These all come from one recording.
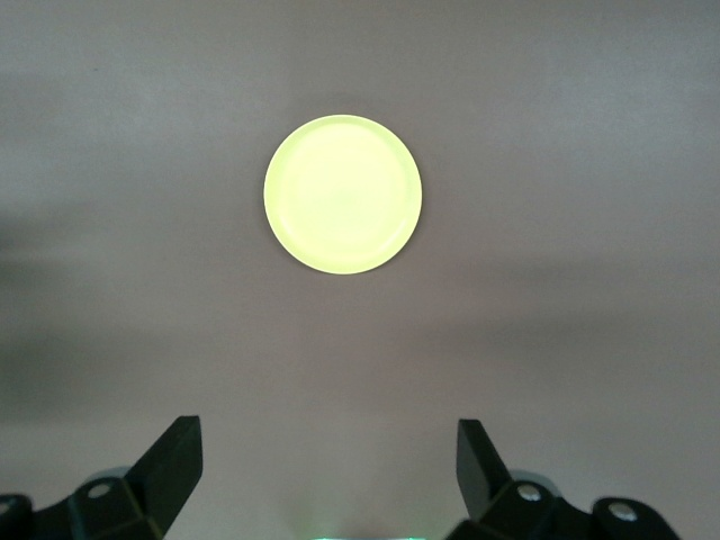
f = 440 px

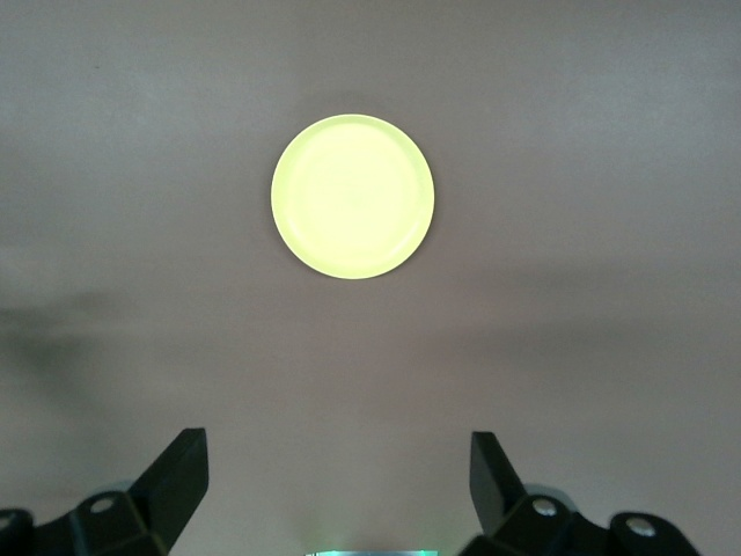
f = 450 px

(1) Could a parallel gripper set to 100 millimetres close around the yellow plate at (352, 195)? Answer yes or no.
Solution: No.
